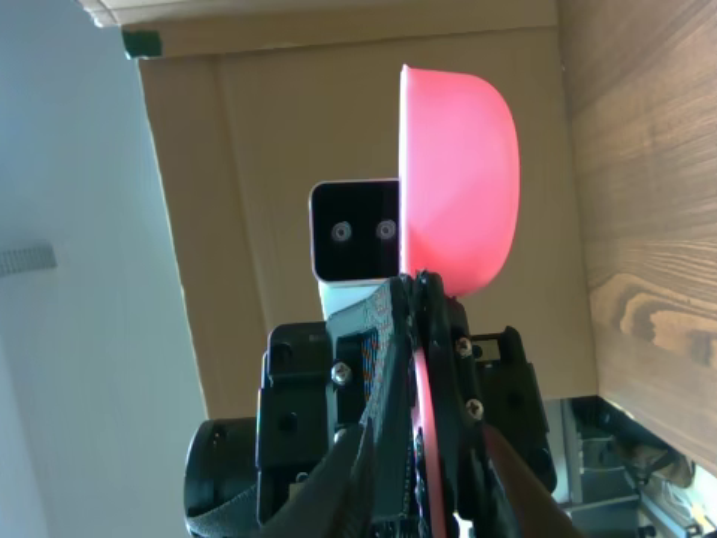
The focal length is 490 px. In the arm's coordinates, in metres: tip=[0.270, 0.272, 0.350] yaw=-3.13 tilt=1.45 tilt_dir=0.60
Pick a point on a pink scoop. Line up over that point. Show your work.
Pink scoop: pixel (456, 126)
Going straight down, the gripper lands at: (432, 444)
Offset right in the picture ≈ -0.078 m (measured parallel to the ground, though from here the point appears right of the landing spot)
Offset up in the picture ≈ 0.010 m
Picture right, in the arm's axes = (cos(yaw), sin(yaw)) = (cos(-3.13), sin(-3.13)) = (-1.000, -0.012)
Picture up, in the arm's axes = (-sin(yaw), cos(yaw)) = (0.012, -1.000)
Move = offset right * picture right + offset up * picture up = -0.078 * (-1.000, -0.012) + 0.010 * (0.012, -1.000) = (0.078, -0.009) m
Goal = tip + move = (0.270, 0.272) + (0.078, -0.009) = (0.348, 0.263) m
Length of the move = sqrt(0.078^2 + (-0.009)^2) = 0.079 m
Already lined up (within 0.02 m)? 0.079 >= 0.02, so no
